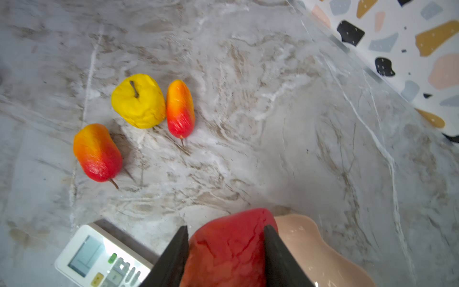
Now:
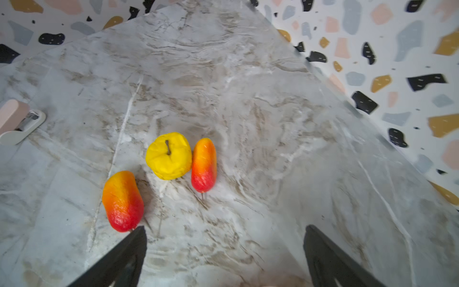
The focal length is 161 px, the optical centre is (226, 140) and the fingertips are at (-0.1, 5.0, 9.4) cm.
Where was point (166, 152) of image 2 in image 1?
[133, 95]
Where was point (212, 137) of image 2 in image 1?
[187, 83]
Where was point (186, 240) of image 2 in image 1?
[170, 186]
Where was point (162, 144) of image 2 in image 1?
[128, 86]
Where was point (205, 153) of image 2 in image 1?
[178, 95]
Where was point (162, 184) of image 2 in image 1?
[139, 135]
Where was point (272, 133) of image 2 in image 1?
[252, 74]
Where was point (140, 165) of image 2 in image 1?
[113, 119]
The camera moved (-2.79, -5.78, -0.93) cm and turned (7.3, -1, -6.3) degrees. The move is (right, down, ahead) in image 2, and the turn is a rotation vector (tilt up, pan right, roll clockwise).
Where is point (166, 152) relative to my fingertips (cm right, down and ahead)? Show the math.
Match in image 1: (133, 95)
Lens distortion: small, but non-square pixels can throw off triangulation
Depth by eye ≈ 23.4 cm
Right of the camera = (x - centre x) · depth / focal length = (166 - 226) · 23.4 / 161 = -8.7 cm
Down from the camera = (y - centre y) · depth / focal length = (152 - 140) · 23.4 / 161 = 1.7 cm
Offset = (right, down, depth) - fingertips = (-8.7, 1.7, 23.4) - (-0.1, 5.0, 9.4) = (-8.6, -3.3, 14.0) cm
Between the fingers? no
